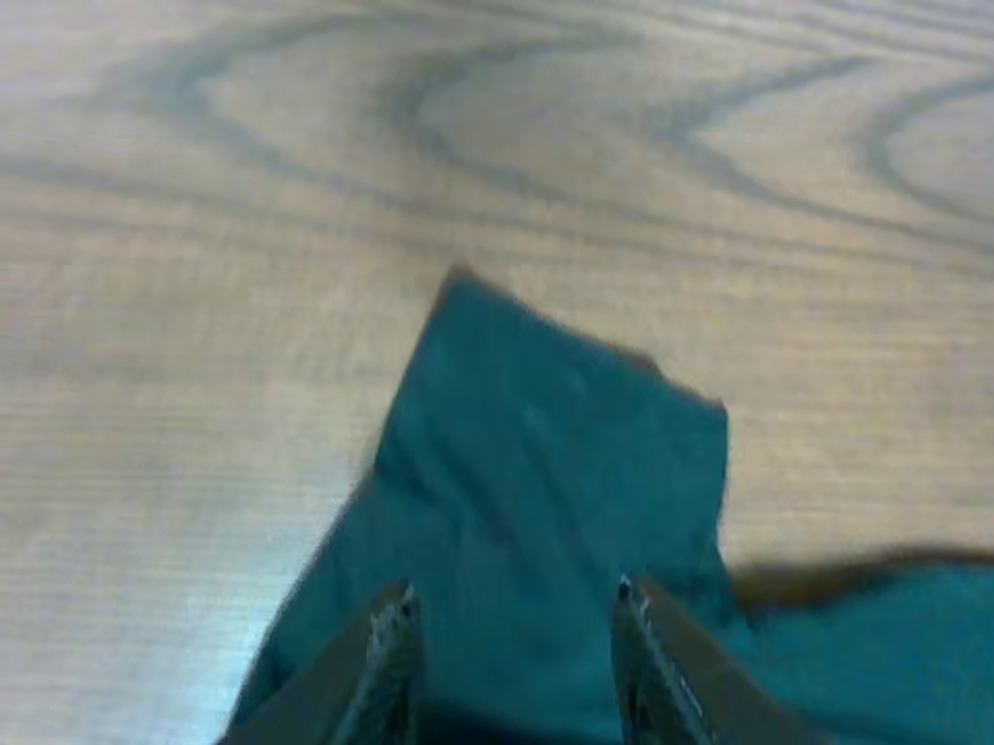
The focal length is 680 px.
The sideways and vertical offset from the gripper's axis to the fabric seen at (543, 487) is 1cm to the right and 8cm down.
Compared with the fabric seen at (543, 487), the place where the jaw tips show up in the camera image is lower.
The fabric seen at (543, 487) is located 17cm from the end effector's fingertips.
